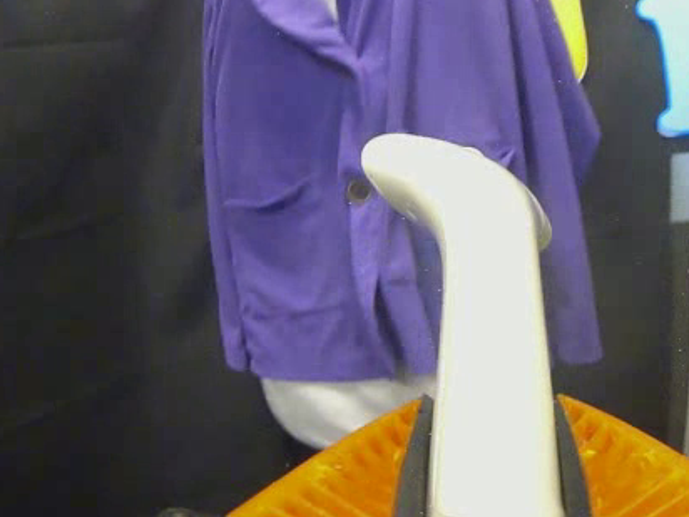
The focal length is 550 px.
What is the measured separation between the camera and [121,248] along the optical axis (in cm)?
107.3

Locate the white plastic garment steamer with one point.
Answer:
[485,347]

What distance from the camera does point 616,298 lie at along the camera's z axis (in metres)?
0.901

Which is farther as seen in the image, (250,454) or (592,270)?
(250,454)

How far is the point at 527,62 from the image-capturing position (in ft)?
1.310

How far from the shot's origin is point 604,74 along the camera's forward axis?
0.827 metres

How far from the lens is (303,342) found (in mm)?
533

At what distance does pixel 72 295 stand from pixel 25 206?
21.2 cm

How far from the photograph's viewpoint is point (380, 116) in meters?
0.444

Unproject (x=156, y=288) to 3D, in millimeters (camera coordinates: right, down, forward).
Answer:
(-402, 85, 1123)

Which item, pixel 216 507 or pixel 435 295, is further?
pixel 216 507

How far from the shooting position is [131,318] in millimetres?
1089

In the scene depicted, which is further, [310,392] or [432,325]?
[310,392]

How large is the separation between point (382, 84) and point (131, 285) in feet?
2.765

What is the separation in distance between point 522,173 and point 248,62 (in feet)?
0.993

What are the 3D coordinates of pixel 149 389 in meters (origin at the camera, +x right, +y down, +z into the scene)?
(-0.429, 0.328, 1.104)

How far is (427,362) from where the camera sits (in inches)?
17.39

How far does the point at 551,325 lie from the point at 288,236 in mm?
261
